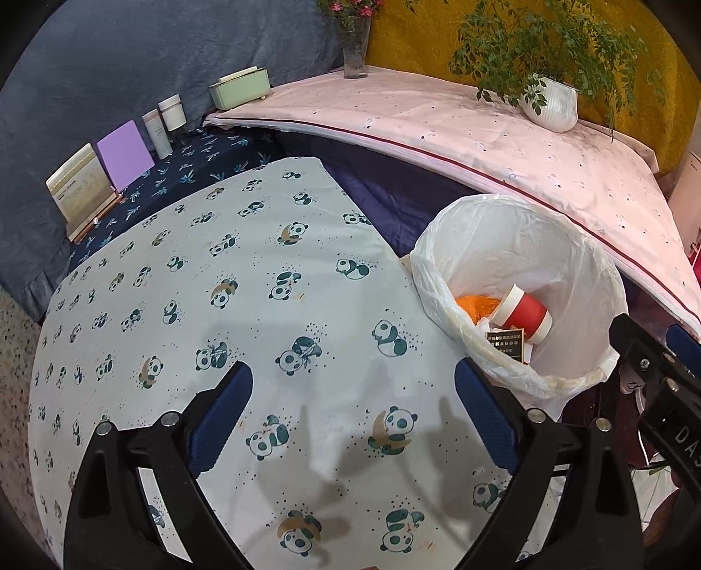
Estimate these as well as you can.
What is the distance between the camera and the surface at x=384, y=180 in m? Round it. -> approximately 0.64 m
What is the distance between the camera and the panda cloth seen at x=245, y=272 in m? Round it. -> approximately 0.27 m
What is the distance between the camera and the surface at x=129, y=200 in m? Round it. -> approximately 0.53 m
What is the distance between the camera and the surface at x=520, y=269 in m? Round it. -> approximately 0.35 m
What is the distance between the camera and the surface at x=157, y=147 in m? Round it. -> approximately 0.67 m
